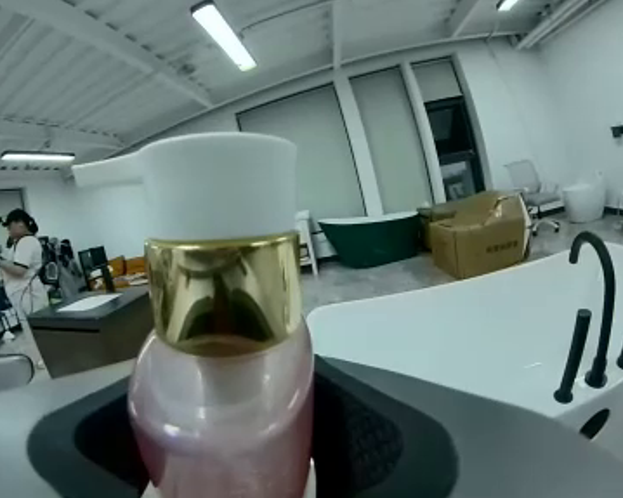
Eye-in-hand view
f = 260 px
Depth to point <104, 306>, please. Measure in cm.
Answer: 99.6 centimetres
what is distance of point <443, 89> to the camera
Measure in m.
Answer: 3.414 metres
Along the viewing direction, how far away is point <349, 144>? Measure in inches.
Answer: 143.9 inches
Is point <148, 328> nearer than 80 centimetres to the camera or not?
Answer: nope
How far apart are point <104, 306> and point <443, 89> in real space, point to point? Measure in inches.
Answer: 180.6 inches
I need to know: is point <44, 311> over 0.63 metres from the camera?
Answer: yep
